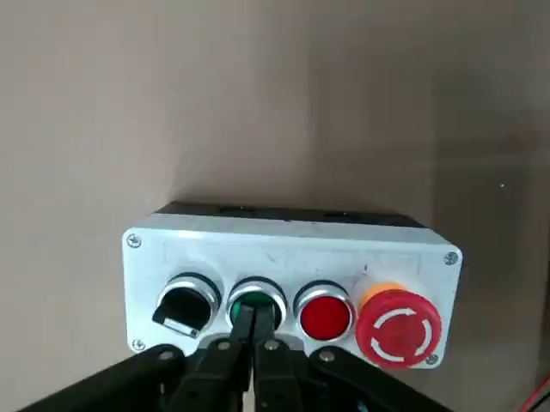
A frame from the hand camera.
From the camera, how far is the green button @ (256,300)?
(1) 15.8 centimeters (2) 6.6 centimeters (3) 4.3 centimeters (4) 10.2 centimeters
(1) 15.8 centimeters
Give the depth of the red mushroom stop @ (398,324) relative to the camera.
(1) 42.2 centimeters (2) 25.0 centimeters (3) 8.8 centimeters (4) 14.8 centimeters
(4) 14.8 centimeters
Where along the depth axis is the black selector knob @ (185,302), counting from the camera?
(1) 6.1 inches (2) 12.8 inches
(1) 6.1 inches
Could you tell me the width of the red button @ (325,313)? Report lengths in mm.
23 millimeters
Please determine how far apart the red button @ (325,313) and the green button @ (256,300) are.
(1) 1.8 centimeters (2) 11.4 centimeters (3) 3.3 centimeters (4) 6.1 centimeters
(3) 3.3 centimeters
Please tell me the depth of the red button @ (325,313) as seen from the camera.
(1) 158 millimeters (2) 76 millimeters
(1) 158 millimeters
